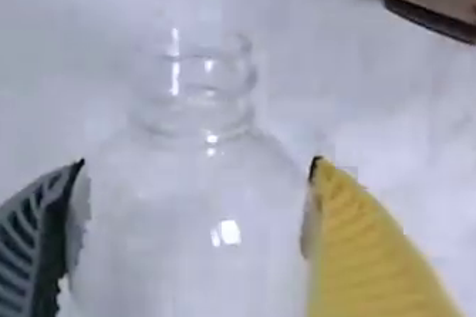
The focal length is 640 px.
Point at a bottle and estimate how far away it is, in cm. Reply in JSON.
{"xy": [189, 273], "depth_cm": 10.3}
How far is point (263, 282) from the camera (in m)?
0.103
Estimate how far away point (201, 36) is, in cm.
15.8
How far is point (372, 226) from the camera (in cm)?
10.6
